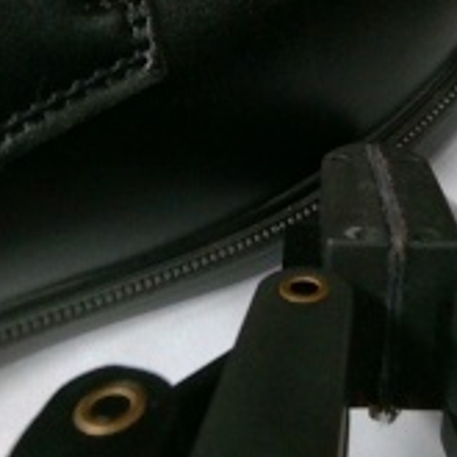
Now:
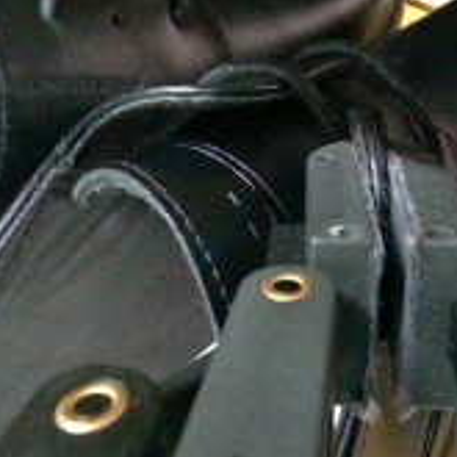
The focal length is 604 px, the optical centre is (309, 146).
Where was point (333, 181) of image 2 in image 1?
moved
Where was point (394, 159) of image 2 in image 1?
moved
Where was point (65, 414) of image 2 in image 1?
on the gripper
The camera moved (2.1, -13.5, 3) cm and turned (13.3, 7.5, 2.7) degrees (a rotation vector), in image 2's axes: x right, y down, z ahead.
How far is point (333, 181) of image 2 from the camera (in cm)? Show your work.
Same point in image 1: it moved, so can't triangulate
Depth by eye ≈ 8.9 cm
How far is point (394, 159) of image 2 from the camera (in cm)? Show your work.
Same point in image 1: it moved, so can't triangulate
Depth by eye ≈ 9.6 cm
